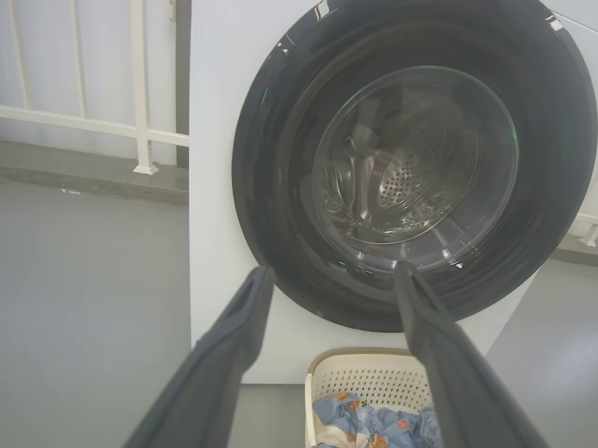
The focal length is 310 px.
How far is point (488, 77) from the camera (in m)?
0.356
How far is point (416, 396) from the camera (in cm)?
60.0
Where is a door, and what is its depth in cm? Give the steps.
Pixel: (268, 186)
Opposite edges: (232, 166), (593, 166)
Apparent size = 593 - 232 = 361 px
Actual size ≈ 45.7 cm
Depth = focal length × actual size / apparent size = 310 × 45.7 / 361 = 39.2 cm
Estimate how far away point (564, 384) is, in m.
0.775
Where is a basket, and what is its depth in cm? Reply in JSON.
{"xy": [374, 376], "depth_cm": 58.5}
